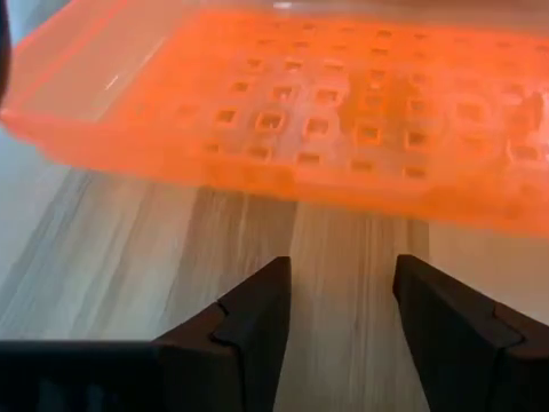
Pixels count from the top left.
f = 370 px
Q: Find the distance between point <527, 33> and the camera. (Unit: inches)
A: roughly 6.2 in
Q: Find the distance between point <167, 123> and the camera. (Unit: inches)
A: roughly 5.8 in
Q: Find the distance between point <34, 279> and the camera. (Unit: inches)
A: roughly 4.8 in
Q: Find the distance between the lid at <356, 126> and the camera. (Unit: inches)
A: roughly 5.4 in
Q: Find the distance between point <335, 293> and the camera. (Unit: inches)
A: roughly 4.3 in
